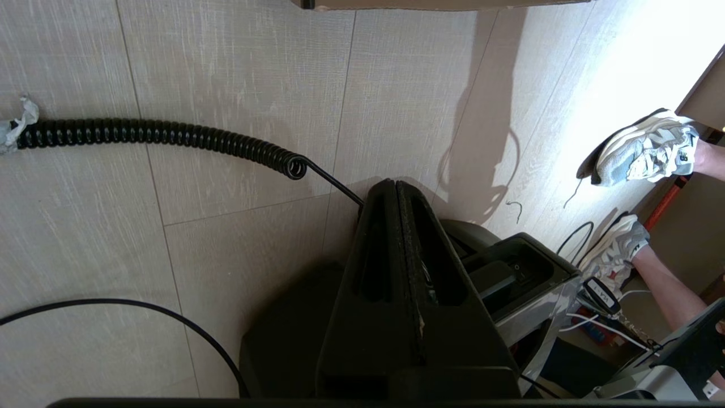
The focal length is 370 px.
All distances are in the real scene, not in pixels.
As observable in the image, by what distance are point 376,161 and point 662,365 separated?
41.8 centimetres

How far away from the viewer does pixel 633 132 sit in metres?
0.777

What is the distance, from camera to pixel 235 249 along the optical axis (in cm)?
45.0

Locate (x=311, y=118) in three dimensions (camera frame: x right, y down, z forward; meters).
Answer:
(-0.055, -0.097, 0.395)

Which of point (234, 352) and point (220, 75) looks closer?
point (220, 75)

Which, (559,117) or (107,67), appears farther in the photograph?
(559,117)

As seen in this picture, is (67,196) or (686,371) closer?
(67,196)

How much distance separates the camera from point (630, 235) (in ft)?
3.903

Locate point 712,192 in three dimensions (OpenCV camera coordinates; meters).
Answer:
(1.118, -0.050, 1.155)

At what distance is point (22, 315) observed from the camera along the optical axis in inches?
14.20

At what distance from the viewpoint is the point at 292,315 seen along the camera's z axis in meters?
0.514

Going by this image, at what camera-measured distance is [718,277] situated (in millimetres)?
1178

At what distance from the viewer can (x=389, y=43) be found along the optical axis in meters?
0.390

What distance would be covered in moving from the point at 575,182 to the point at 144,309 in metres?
0.877

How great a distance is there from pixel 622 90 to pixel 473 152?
36.9 cm

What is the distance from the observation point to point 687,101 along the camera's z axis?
2.940 ft

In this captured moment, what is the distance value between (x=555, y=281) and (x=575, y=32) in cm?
37.8

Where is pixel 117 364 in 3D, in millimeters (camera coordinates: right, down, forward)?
(-313, 199, 464)

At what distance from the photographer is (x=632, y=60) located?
2.132 ft

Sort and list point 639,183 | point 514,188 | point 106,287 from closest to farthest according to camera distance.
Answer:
point 106,287 < point 514,188 < point 639,183

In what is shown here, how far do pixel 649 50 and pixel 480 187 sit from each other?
0.403m

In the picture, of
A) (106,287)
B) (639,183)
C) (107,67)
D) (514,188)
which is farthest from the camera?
(639,183)

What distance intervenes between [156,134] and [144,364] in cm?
35.1
